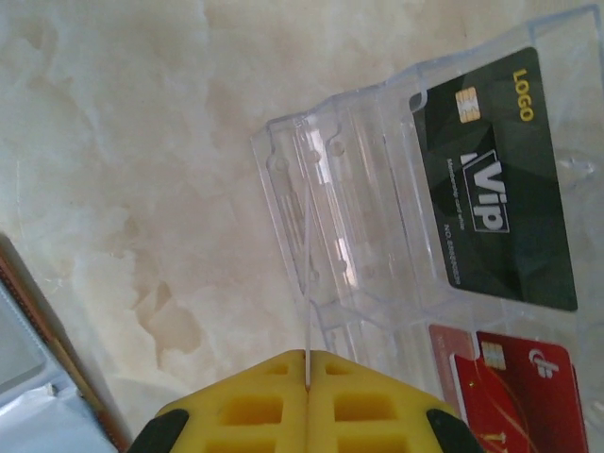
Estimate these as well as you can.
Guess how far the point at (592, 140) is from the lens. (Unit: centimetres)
22.8
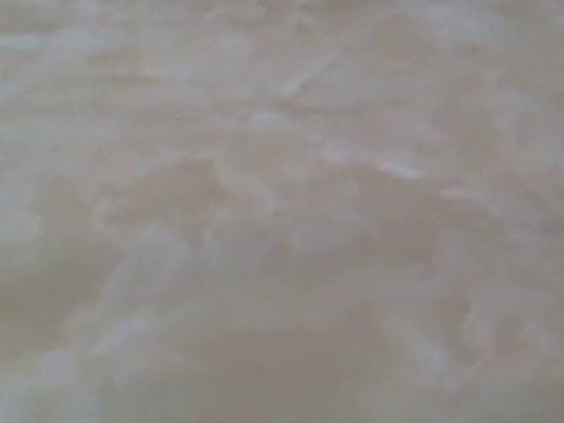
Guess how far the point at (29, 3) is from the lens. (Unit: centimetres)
32.5
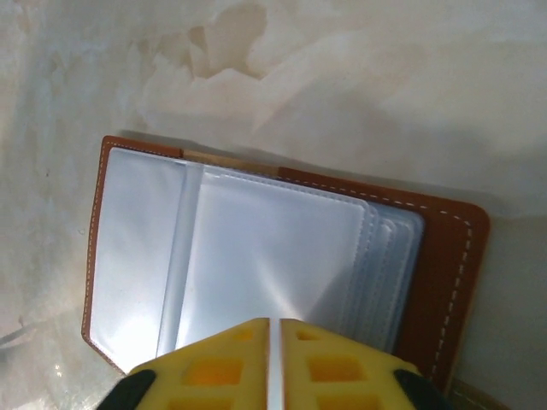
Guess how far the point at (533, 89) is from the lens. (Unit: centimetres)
7.1
